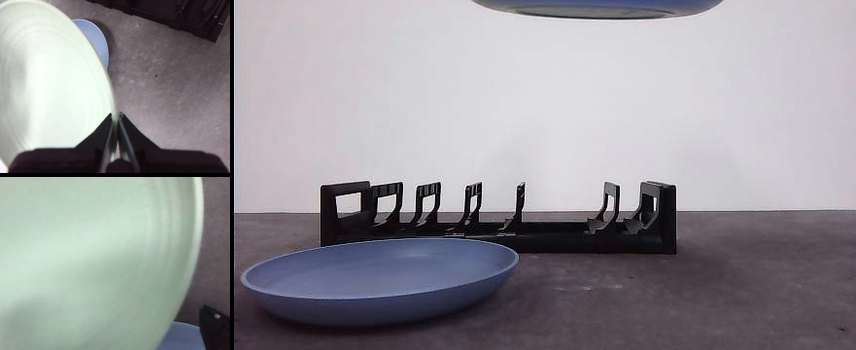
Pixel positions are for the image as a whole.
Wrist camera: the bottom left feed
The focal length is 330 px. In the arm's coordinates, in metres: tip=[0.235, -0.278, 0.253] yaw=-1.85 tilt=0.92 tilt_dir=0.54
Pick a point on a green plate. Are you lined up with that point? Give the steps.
Green plate: at (49, 244)
Going straight down, the gripper lands at: (128, 319)
Gap right in the picture ~ -0.052 m
Gap up in the picture ~ 0.043 m
Picture right, in the arm's axes = (cos(yaw), sin(yaw)) = (cos(-1.85), sin(-1.85)) = (-0.276, -0.961)
Picture up, in the arm's axes = (-sin(yaw), cos(yaw)) = (0.961, -0.276)
Move = gap right * picture right + gap up * picture up = -0.052 * (-0.276, -0.961) + 0.043 * (0.961, -0.276) = (0.056, 0.038) m
Target = tip + move = (0.235, -0.278) + (0.056, 0.038) = (0.291, -0.240) m
Distance to move = sqrt(0.056**2 + 0.038**2) = 0.068 m
Lined up (within 0.02 m)? 0.068 >= 0.02, so no
